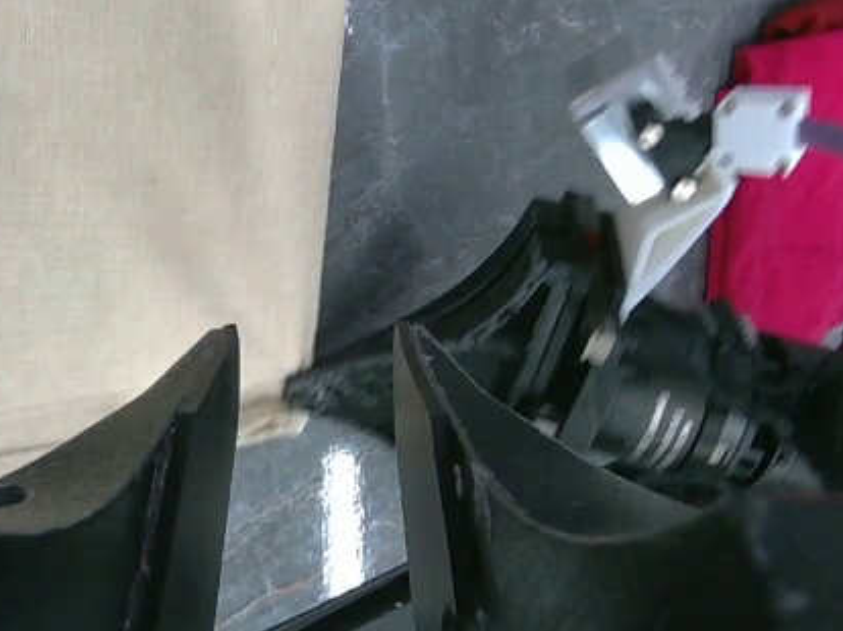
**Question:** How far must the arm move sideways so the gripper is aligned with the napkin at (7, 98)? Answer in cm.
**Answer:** 9.1 cm left.

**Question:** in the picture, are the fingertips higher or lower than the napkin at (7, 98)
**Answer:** Lower.

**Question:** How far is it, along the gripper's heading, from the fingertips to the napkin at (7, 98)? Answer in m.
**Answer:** 0.101 m.

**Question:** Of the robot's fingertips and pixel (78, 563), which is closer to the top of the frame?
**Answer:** The robot's fingertips.

